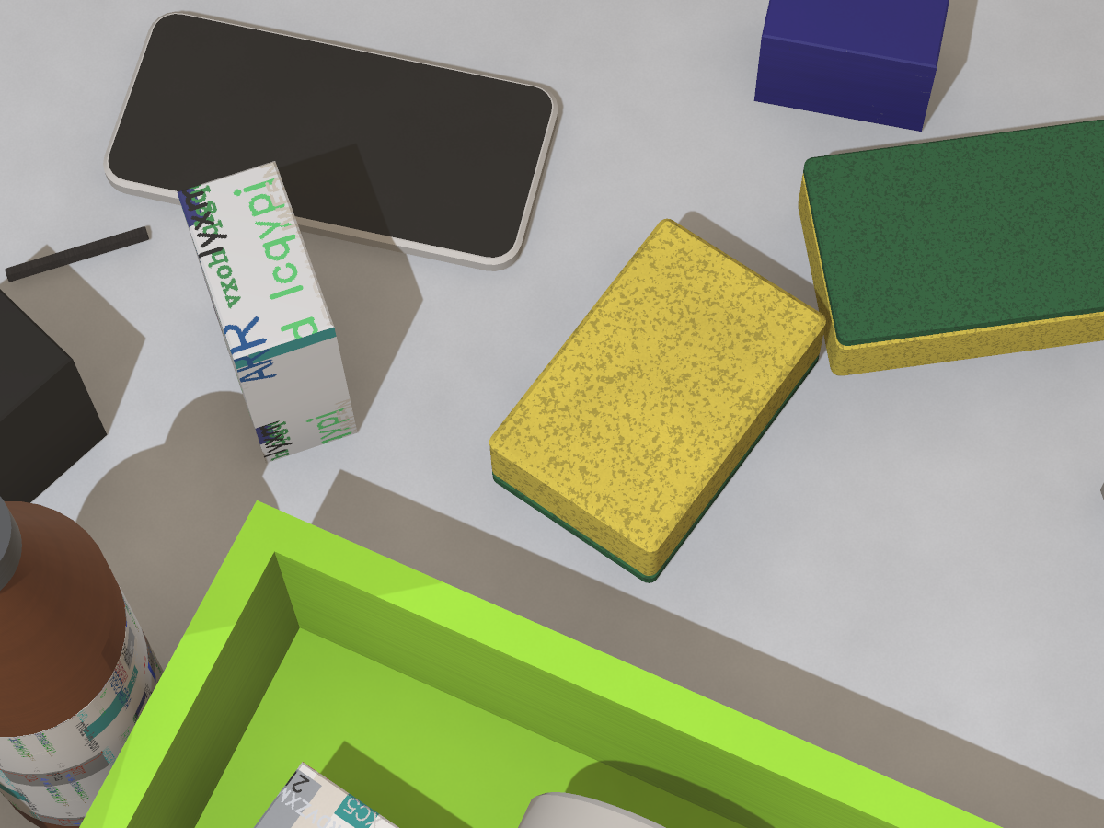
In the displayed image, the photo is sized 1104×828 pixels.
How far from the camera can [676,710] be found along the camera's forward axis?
2.429ft

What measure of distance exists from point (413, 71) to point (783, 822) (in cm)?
29.7

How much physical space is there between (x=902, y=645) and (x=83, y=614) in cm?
27.7

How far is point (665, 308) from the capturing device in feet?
2.744

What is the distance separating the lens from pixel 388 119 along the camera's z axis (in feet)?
2.930

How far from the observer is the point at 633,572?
0.833m

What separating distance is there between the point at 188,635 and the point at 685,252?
8.34 inches

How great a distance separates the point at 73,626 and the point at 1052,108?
408 mm

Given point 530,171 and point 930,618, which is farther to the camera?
point 530,171

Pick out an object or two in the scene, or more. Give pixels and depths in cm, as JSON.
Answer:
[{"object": "phone", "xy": [339, 137], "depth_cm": 89.0}, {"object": "box", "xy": [270, 310], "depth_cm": 78.0}]

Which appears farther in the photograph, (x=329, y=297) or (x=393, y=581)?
(x=329, y=297)

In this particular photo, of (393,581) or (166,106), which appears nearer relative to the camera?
(393,581)

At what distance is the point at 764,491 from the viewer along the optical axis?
0.846 metres

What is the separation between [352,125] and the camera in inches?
35.13

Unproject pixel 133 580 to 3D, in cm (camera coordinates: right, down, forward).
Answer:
(-13.6, 5.4, 83.7)

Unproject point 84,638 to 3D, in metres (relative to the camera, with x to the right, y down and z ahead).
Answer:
(-0.124, 0.059, 0.682)

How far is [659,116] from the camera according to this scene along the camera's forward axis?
2.957ft

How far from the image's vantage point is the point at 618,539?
0.814 m
